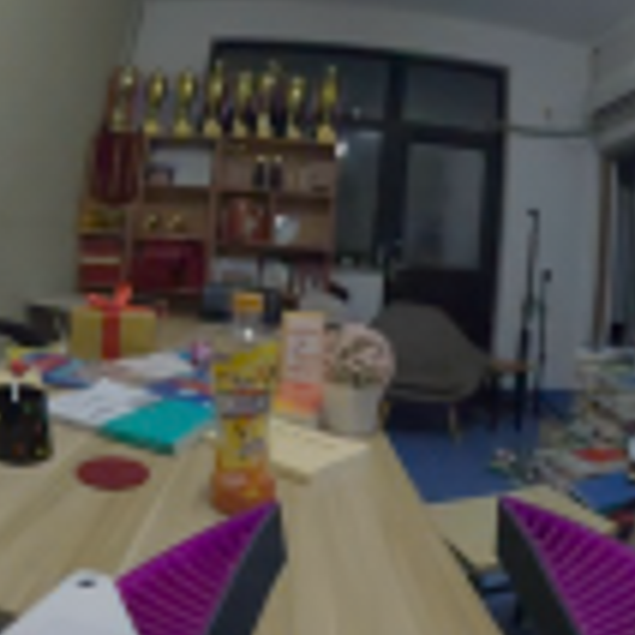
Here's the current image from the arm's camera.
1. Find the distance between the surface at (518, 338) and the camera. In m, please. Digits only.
4.05
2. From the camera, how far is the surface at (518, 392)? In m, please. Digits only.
3.54
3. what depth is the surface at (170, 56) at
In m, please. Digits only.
3.68
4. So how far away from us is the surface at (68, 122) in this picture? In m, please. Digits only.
2.97
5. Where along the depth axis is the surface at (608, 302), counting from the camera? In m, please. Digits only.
3.89
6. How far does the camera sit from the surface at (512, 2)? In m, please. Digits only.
3.25
